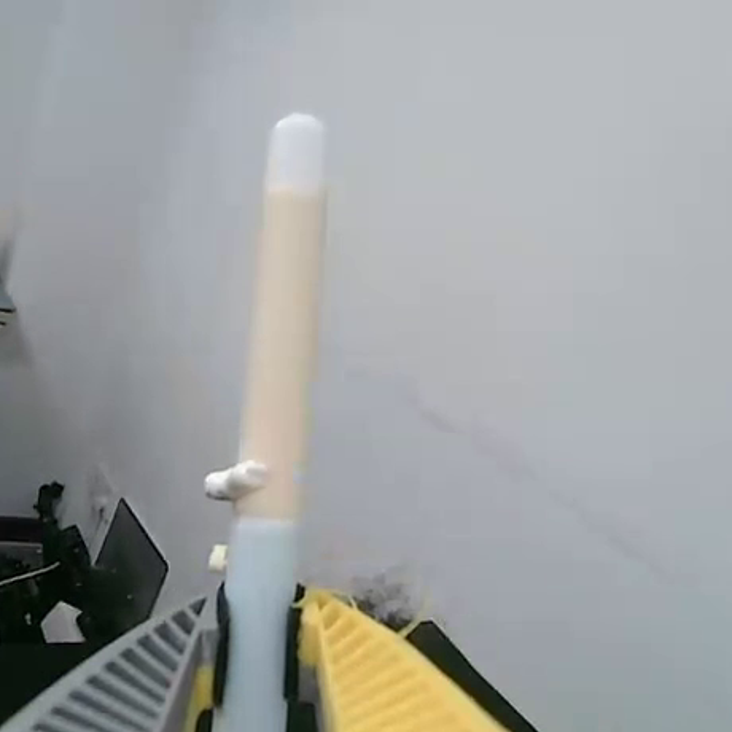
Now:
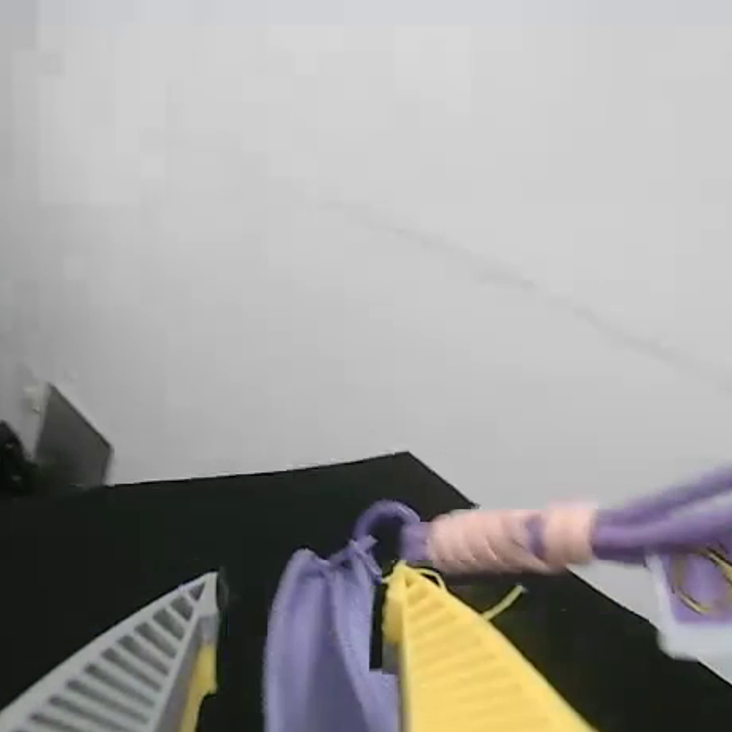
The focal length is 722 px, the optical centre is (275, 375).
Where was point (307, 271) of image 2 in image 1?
[357, 441]
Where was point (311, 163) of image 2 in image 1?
[369, 350]
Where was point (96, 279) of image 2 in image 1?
[176, 413]
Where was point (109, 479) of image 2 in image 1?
[160, 598]
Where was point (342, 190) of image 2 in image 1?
[393, 378]
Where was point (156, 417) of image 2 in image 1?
[211, 547]
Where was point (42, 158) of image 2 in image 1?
[146, 302]
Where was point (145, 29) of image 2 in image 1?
[246, 215]
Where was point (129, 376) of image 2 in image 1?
[192, 505]
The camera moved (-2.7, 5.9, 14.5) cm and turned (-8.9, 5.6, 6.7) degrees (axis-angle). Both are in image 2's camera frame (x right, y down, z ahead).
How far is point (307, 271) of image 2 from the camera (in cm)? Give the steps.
Match in image 1: (357, 441)
Lens distortion: small
Without the rotation = (357, 441) rotated by (8.9, -5.6, -6.7) degrees = (287, 323)
Shift in y = 323 - 271 = 52 px
Pixels from centre = 323 - 375 = -52 px
Depth = (focal length * move down - pixels from centre * move ahead) / shift = (722 * 5.9 - (-52) * 14.5) / 52 = (4259.8 - (-754)) / 52 = 5013.8 / 52 = 96.4 cm
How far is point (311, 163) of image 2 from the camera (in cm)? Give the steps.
Match in image 1: (369, 350)
Lens distortion: small
Without the rotation = (369, 350) rotated by (8.9, -5.6, -6.7) degrees = (289, 230)
Shift in y = 230 - 163 = 67 px
Pixels from centre = 230 - 375 = -145 px
Depth = (focal length * move down - pixels from centre * move ahead) / shift = (722 * 5.9 - (-145) * 14.5) / 67 = (4259.8 - (-2102.5)) / 67 = 6362.3 / 67 = 95.0 cm
